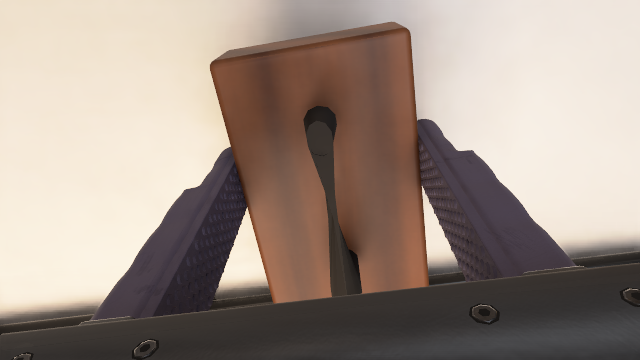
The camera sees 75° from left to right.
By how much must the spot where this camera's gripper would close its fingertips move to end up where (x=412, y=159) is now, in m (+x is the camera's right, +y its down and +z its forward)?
(0.035, 0.003, -0.027)

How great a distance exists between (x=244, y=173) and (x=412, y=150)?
73mm

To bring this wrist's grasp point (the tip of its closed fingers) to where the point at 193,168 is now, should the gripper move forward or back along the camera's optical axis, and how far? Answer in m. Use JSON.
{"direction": "forward", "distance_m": 0.055}

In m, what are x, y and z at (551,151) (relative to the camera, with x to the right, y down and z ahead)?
(0.141, -0.017, 0.256)

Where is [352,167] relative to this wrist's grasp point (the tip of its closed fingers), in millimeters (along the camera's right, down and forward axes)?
(10, 6, -26)

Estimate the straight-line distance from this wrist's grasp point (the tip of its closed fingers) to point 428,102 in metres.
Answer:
0.08

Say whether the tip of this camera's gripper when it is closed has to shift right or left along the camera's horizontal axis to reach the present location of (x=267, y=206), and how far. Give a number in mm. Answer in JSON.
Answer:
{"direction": "left", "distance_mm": 28}

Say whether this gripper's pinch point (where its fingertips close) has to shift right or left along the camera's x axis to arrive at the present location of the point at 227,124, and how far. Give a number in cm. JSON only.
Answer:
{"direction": "left", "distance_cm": 4.3}

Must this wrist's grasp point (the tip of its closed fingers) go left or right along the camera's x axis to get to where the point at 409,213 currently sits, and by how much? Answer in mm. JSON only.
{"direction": "right", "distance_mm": 36}

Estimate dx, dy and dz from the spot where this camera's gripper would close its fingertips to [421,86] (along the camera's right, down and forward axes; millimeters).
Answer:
(53, -42, 32)

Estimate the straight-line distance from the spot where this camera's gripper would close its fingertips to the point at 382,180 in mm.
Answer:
35

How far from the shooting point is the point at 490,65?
9.25 inches

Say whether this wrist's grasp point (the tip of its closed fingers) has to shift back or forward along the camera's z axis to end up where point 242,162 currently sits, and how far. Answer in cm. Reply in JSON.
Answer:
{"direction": "back", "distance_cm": 2.6}

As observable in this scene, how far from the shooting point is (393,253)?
0.659ft

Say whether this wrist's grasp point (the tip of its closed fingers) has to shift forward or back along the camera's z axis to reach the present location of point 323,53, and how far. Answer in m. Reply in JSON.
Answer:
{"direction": "back", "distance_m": 0.045}

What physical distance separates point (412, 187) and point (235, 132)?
80 millimetres

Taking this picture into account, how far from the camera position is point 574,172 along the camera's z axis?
10.31 inches

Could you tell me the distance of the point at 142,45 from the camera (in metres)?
0.23

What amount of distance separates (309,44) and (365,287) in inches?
4.67

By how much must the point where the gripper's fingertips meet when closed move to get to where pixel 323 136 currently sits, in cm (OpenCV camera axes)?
(-0.3, -0.4, -5.3)
